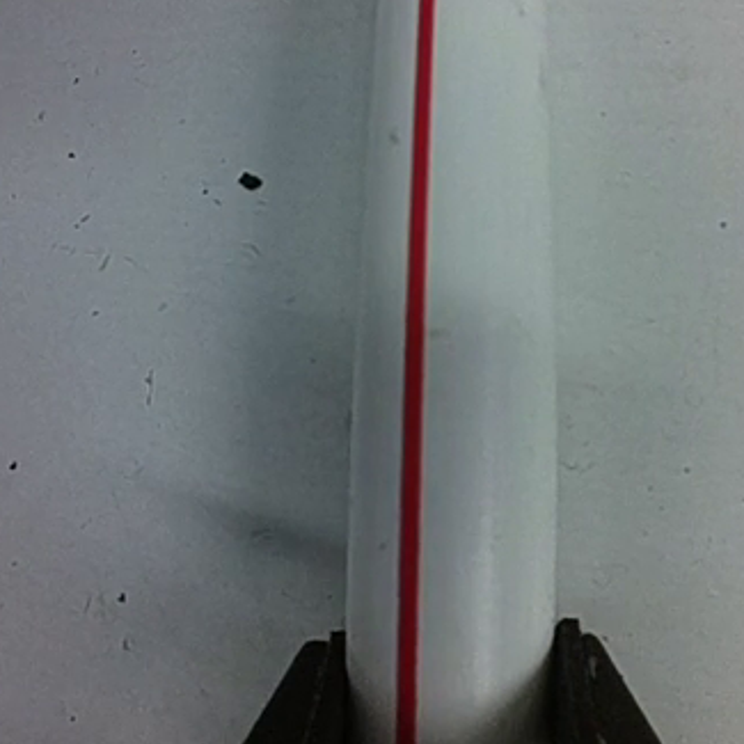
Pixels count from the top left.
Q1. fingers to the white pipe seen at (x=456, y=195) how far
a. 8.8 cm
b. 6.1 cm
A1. b

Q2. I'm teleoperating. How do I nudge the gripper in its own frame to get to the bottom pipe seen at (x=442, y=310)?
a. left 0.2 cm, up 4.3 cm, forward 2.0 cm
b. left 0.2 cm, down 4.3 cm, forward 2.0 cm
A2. a

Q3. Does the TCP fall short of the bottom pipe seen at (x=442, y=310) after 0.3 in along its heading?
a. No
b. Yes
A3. b

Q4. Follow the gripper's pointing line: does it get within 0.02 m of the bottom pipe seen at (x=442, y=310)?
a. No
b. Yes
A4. a

